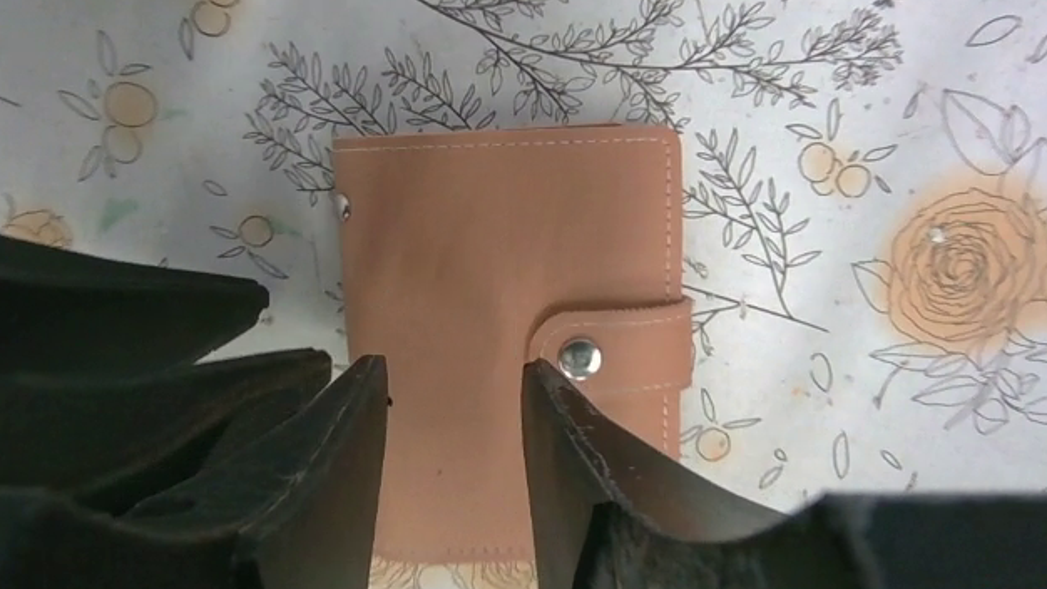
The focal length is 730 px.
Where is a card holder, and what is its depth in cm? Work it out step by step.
Position in the image: (510, 228)
Edges: (354, 354), (689, 333)
Size in the image = √((689 - 354)² + (354 - 333)²) = 336 px
Actual size ≈ 7.9 cm
Depth = focal length × actual size / size in the image = 730 × 7.9 / 336 = 17.2 cm
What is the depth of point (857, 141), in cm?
17.6
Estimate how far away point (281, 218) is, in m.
0.182
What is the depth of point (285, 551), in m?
0.066
